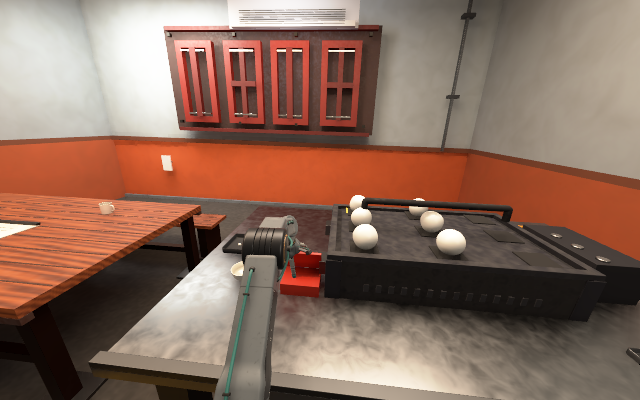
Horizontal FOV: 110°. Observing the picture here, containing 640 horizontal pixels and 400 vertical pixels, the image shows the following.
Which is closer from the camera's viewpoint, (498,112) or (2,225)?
(2,225)

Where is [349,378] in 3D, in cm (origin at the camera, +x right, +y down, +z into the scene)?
(9.3, 56.1, 71.6)

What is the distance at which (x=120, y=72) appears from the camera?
4280 millimetres

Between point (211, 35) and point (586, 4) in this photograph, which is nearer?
point (586, 4)

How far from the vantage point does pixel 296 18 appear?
3.443m

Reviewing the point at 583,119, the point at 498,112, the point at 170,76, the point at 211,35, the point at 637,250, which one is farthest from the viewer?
the point at 170,76

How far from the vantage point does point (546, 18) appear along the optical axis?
266.1 cm

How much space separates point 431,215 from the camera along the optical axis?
120.5 centimetres

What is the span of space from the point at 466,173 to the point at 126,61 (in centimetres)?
658.8

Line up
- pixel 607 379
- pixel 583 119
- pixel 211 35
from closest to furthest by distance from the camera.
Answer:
pixel 607 379 < pixel 583 119 < pixel 211 35

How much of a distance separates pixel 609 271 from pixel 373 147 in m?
3.457

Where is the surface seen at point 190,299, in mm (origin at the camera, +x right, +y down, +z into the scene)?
(-577, 443, 1014)

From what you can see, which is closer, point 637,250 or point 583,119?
point 637,250

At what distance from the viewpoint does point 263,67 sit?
3.811 metres

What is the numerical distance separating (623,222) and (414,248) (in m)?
2.128

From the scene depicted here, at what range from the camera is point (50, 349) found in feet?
4.085

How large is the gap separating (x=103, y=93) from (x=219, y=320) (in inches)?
227.72

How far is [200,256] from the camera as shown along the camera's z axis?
9.318 feet

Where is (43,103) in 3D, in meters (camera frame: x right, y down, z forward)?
(-4.348, -1.517, 3.580)

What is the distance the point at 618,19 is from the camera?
194.9 cm

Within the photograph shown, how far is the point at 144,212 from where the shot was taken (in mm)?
2183

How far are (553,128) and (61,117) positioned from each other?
704.4cm

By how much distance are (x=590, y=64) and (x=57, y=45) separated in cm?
712.0
